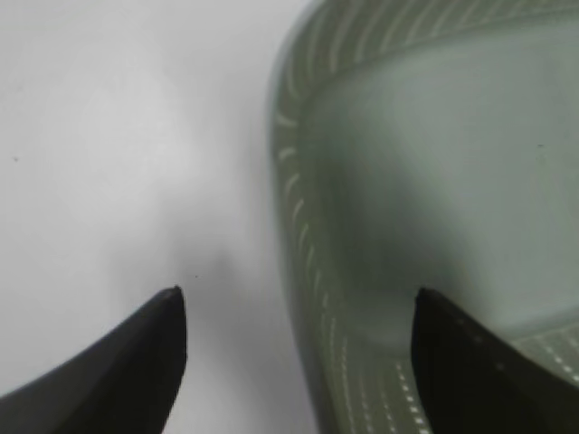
[INFO] the surface at (505, 386) → the surface at (231, 219) length: 10.9 cm.
[INFO] the surface at (508, 166) → the surface at (123, 414) length: 15.5 cm.
[INFO] the surface at (116, 71) → the surface at (562, 391) length: 15.1 cm.
